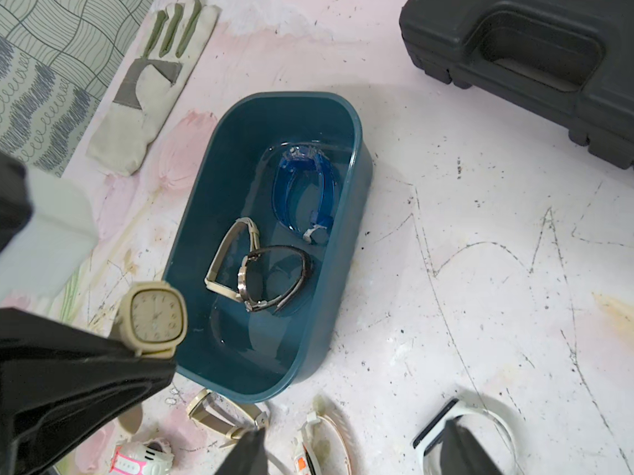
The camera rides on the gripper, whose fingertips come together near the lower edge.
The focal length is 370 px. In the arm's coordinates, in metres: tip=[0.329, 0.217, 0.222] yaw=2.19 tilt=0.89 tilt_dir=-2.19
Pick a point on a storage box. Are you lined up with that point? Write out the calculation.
Storage box: pixel (267, 356)
Spot straight below the gripper: (452, 412)
Error right in the picture ≈ -0.166 m
Error up in the picture ≈ 0.039 m
Picture right, in the arm's axes = (cos(yaw), sin(yaw)) = (cos(2.19), sin(2.19)) = (-0.580, 0.814)
Picture up, in the arm's axes = (-sin(yaw), cos(yaw)) = (-0.814, -0.580)
Move = error right × picture right + error up × picture up = -0.166 × (-0.580, 0.814) + 0.039 × (-0.814, -0.580) = (0.065, -0.158) m
Target = tip + move = (0.329, 0.217) + (0.065, -0.158) = (0.394, 0.059) m
Distance to move = √(0.065² + (-0.158)²) = 0.171 m
Lined up (within 0.02 m)? 0.171 ≥ 0.02, so no
